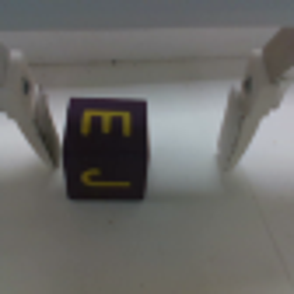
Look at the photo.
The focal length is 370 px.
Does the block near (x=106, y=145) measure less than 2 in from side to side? Yes
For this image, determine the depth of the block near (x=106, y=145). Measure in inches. 5.8 in
